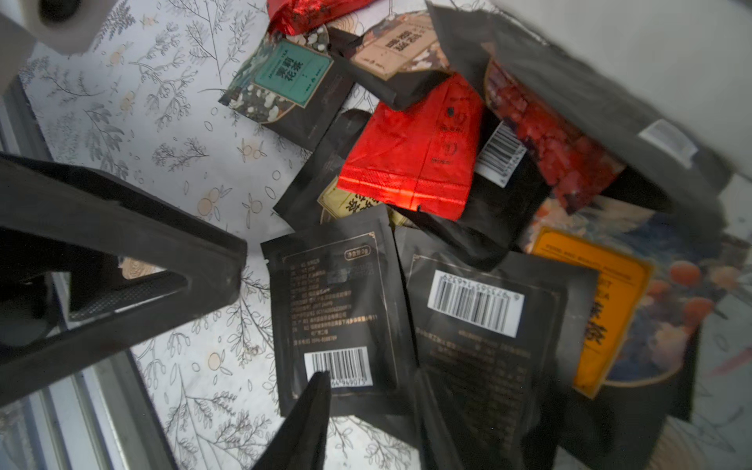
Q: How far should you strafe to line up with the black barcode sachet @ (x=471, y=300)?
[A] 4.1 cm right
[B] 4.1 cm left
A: [A]
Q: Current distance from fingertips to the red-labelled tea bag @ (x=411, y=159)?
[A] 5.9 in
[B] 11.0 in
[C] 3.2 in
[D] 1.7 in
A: [C]
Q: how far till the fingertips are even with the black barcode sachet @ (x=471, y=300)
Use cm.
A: 2.5 cm.
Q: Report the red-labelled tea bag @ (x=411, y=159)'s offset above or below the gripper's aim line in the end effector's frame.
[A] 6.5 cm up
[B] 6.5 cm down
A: [A]
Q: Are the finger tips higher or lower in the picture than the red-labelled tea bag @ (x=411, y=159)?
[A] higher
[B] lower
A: [B]
